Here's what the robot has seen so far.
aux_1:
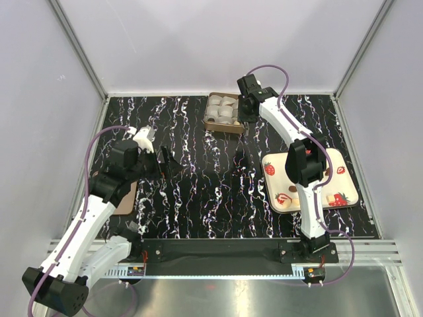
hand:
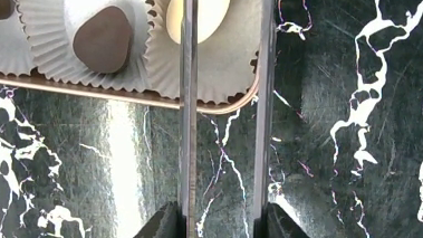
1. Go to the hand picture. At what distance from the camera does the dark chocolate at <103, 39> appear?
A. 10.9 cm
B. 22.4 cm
B
